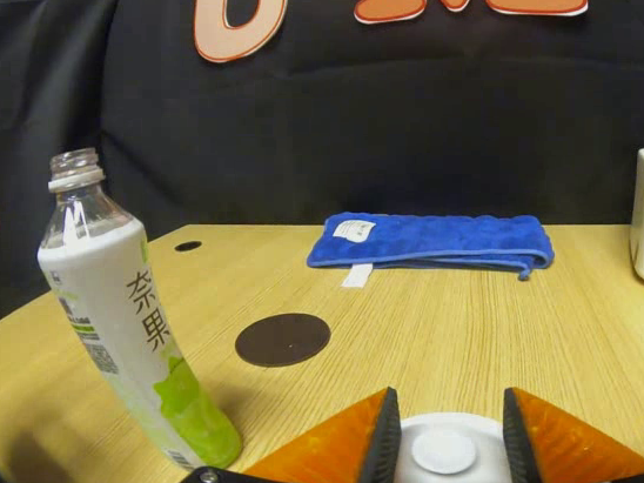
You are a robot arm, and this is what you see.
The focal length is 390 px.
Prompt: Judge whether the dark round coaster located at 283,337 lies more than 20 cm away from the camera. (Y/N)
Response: Y

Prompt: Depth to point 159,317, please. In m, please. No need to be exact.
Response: 0.17 m

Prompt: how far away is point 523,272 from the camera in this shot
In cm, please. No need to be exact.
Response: 40 cm

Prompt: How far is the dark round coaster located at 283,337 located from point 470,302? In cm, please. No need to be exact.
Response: 20 cm

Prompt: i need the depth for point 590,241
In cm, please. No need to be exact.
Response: 46 cm

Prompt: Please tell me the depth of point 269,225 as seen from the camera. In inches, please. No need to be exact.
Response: 32 in

